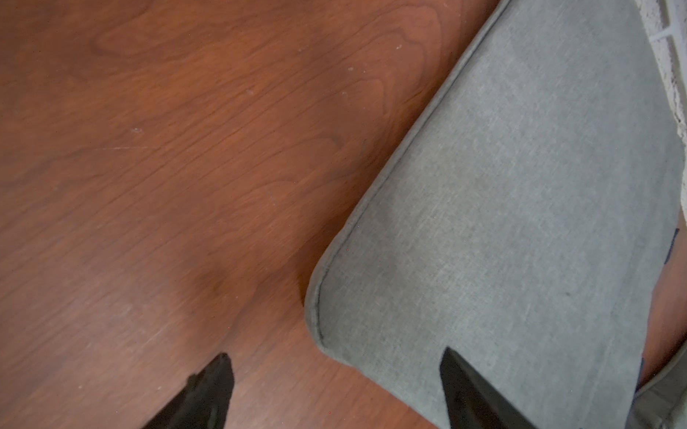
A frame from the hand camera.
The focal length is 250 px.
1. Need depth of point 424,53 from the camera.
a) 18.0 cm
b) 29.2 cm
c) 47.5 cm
a
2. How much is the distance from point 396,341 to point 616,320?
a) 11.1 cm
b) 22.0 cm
b
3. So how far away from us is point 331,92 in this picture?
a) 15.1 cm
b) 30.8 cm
a
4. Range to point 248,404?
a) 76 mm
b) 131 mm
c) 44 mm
b
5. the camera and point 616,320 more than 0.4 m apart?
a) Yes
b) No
b
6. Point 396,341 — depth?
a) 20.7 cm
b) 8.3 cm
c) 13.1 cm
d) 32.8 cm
c
